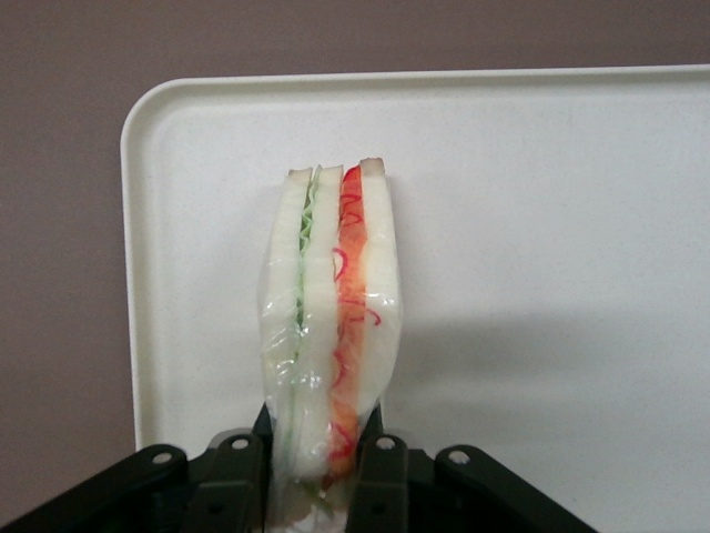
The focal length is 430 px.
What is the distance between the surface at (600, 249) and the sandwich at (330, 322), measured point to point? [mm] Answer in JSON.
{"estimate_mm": 171}
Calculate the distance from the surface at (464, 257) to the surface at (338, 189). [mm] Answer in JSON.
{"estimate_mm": 92}
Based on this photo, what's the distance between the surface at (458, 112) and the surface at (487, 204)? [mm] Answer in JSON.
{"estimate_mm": 51}
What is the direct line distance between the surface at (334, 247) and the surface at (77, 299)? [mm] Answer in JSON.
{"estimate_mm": 165}
